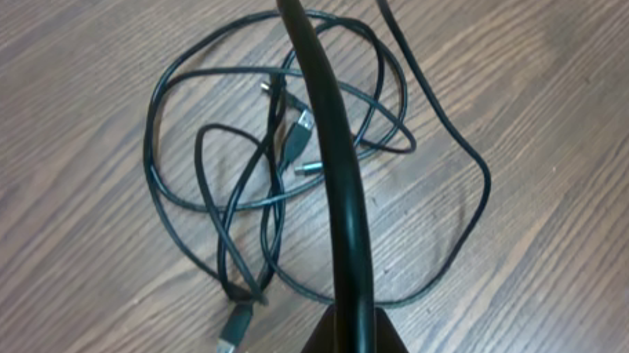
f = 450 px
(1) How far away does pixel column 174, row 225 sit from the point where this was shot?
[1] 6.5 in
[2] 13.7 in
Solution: 2
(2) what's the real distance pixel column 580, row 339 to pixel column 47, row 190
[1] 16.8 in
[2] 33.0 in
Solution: 1
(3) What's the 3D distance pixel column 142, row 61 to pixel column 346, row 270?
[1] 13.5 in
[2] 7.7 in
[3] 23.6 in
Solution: 1
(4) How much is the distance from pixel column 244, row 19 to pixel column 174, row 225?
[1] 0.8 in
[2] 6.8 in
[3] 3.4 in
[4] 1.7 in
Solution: 2
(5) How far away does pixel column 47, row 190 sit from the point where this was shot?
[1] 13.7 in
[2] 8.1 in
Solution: 1
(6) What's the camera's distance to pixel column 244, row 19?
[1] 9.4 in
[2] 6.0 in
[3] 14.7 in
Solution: 3
